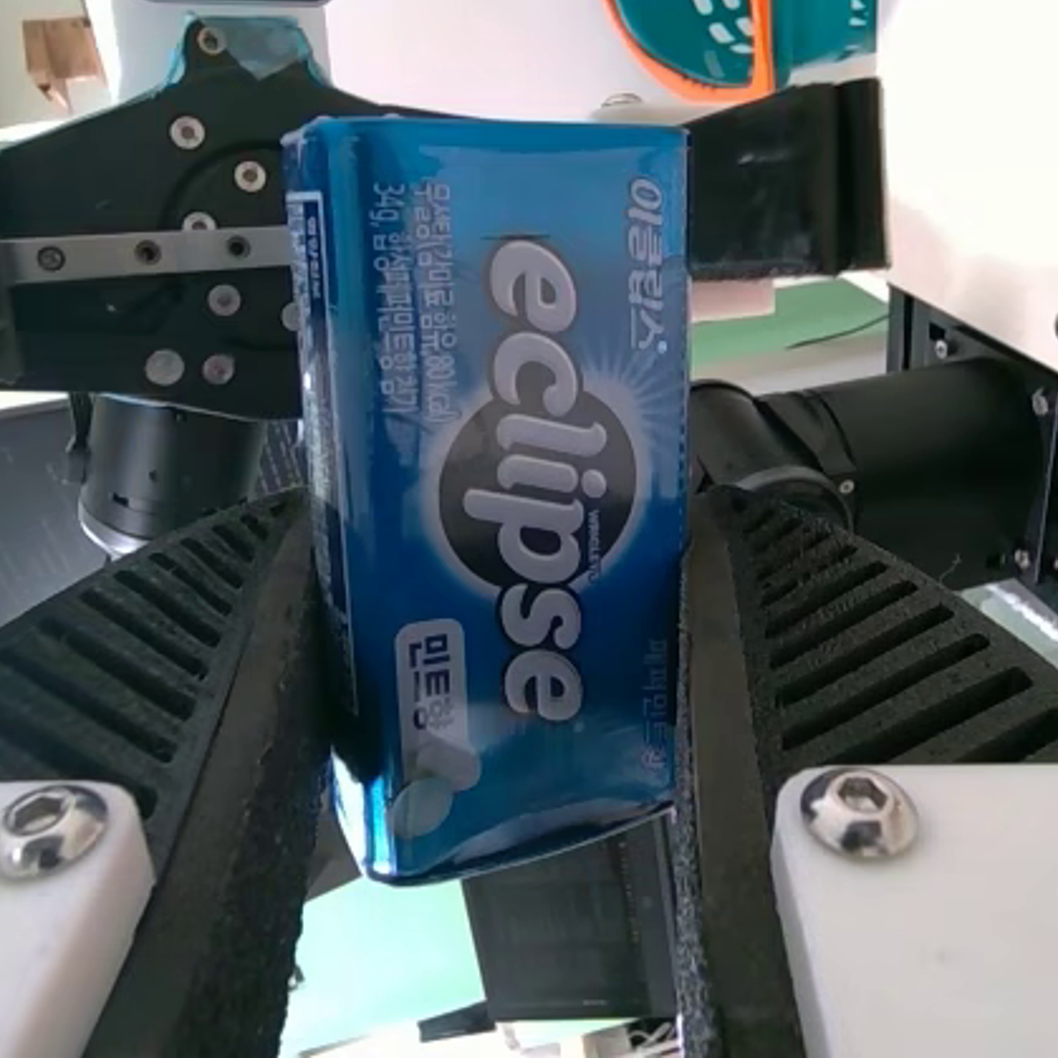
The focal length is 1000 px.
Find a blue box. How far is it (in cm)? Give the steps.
Position in the image: (488, 268)
Edge pixels: (486, 122), (486, 867)
Apparent size = 867 - 122 = 745 px
Physical size: about 7.3 cm
Depth = focal length * physical size / apparent size = 1000 * 7.3 / 745 = 9.8 cm
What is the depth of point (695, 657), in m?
0.09
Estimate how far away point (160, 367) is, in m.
0.20
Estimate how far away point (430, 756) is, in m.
0.10
